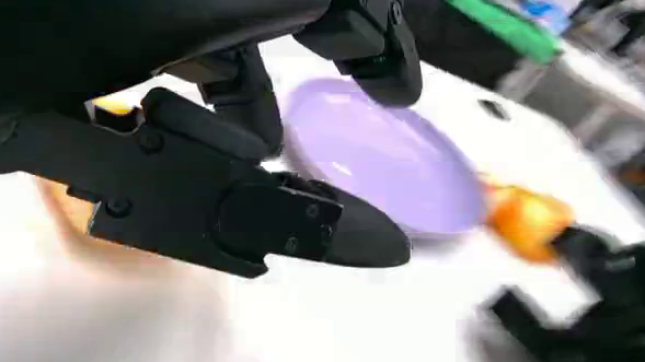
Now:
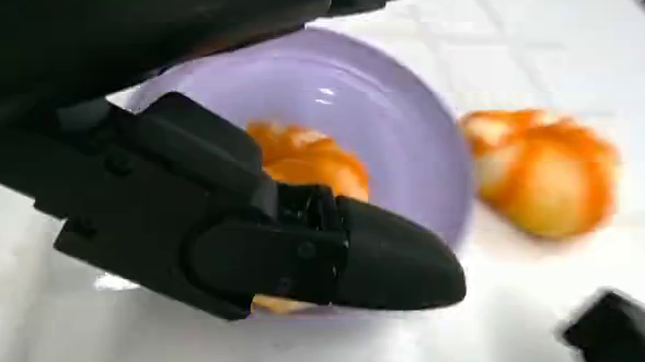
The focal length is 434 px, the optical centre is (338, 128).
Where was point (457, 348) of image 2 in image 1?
[473, 290]
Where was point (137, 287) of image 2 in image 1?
hidden
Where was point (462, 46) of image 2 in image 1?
[470, 144]
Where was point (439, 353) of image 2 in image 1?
[462, 289]
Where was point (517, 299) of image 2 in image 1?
[510, 282]
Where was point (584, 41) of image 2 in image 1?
[553, 169]
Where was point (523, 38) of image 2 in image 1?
[511, 154]
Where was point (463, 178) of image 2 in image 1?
[478, 199]
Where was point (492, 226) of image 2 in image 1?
[493, 241]
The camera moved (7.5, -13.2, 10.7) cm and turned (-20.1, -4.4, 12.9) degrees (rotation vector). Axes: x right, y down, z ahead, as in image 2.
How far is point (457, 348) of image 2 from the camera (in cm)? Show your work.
Match in image 1: (473, 290)
Lens distortion: small
Corrected for the turn = (473, 290) rotated by (20.1, 4.4, -12.9) degrees = (518, 98)
Shift in y = 98 − 348 = -250 px
Pixels from centre = 98 − 128 = -30 px
Depth = (focal length × move down − pixels from centre × move ahead) / shift = (434 × (-13.2) − (-30) × 10.7) / (-250) = (-5728.8 − (-321)) / (-250) = -5407.8 / (-250) = 21.6 cm
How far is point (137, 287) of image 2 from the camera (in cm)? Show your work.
Match in image 1: hidden, so can't triangulate
Depth ≈ 19.8 cm
